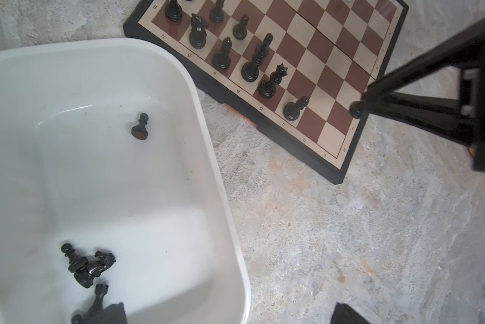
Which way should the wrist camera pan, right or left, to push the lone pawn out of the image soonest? right
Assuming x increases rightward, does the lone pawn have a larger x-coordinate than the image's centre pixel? no
